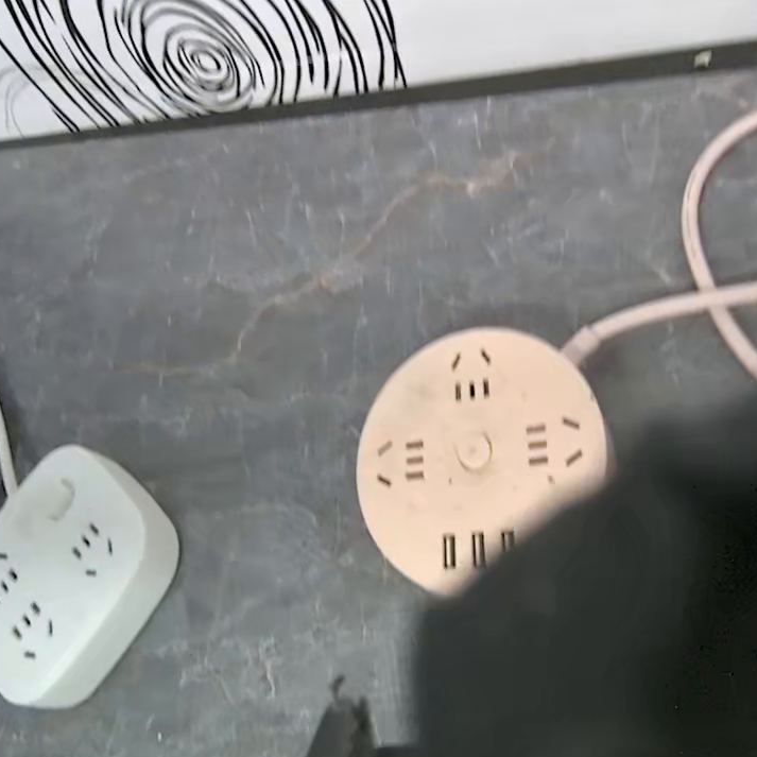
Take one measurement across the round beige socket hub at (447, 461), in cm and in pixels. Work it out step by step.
Physical size ~ 10.7 cm
Edges: (366, 522), (575, 368)
Size in pixels = sqrt((575 - 366)**2 + (522 - 368)**2) = 260 px
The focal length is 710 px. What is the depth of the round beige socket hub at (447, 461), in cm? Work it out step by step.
Depth = focal length * physical size / size in pixels = 710 * 10.7 / 260 = 29.2 cm
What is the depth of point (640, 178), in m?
0.362
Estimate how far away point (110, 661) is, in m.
0.339
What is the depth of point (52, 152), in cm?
55.6
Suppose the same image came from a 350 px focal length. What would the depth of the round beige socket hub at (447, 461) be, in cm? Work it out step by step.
Depth = focal length * physical size / size in pixels = 350 * 10.7 / 260 = 14.4 cm
